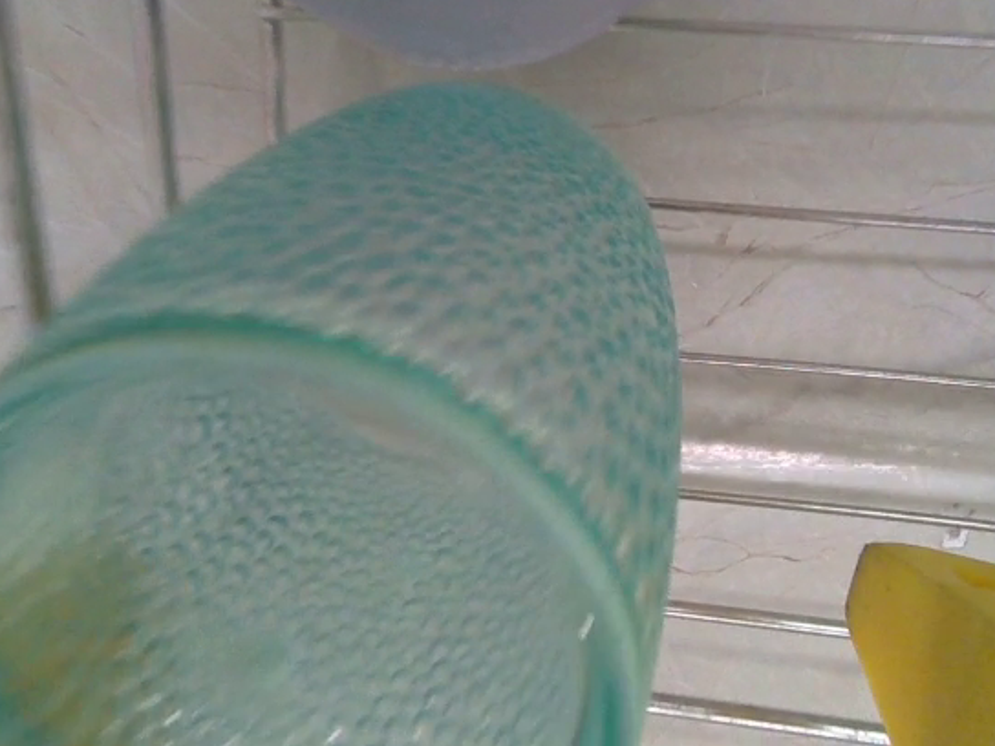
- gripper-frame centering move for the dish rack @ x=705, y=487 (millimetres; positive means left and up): -54, -43
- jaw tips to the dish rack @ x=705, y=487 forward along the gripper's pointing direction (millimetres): 72
